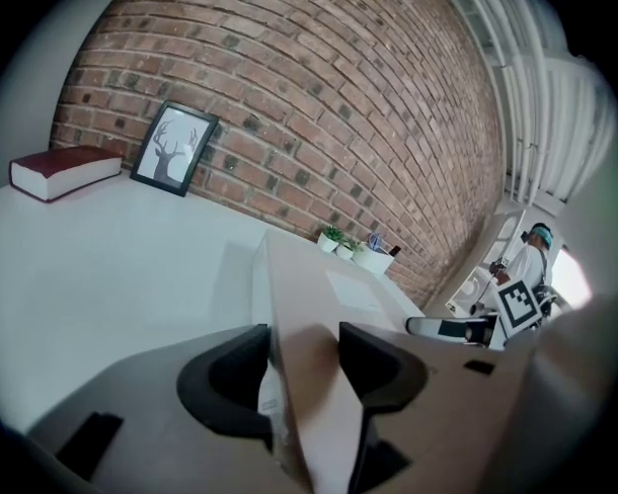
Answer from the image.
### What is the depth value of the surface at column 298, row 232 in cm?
Approx. 51.3 cm

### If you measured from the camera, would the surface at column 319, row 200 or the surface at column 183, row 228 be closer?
The surface at column 183, row 228

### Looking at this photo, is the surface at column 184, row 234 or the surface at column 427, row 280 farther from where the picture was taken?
The surface at column 427, row 280

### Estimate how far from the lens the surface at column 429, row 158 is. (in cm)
Approx. 53.6 cm

